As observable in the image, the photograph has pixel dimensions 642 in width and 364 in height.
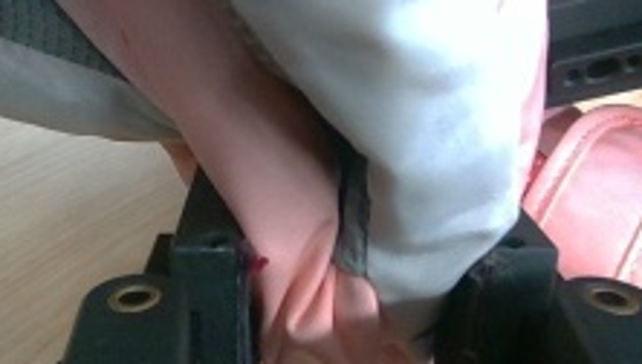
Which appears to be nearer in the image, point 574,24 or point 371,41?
point 371,41

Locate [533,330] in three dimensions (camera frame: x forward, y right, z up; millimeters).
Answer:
(81, 27, -19)

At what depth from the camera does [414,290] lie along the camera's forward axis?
0.270 ft

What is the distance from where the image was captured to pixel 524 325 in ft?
0.264

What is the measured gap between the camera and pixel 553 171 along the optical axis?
11.4 cm

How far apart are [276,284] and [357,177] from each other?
1.8 cm

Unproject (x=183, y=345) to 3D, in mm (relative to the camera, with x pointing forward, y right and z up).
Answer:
(65, -15, -17)

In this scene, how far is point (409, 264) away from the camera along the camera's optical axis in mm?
80

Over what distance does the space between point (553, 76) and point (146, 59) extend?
0.074 m

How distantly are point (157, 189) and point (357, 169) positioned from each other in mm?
180

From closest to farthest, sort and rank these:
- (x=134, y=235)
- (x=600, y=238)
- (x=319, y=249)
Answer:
(x=319, y=249)
(x=600, y=238)
(x=134, y=235)

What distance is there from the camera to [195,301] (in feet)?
0.259

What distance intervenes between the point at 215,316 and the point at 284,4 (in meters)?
0.040

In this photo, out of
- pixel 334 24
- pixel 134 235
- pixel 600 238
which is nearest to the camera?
pixel 334 24

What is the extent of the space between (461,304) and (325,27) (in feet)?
0.132

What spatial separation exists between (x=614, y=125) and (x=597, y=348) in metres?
0.063

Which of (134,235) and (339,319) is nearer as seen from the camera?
(339,319)

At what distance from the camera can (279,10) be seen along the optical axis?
0.201 ft

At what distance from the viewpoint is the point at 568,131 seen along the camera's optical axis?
117 millimetres

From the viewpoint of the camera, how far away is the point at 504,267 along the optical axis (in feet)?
0.254

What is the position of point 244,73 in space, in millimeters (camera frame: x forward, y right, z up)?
(76, -9, 13)

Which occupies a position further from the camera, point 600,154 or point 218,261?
point 600,154

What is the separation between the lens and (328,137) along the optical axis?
0.081 meters
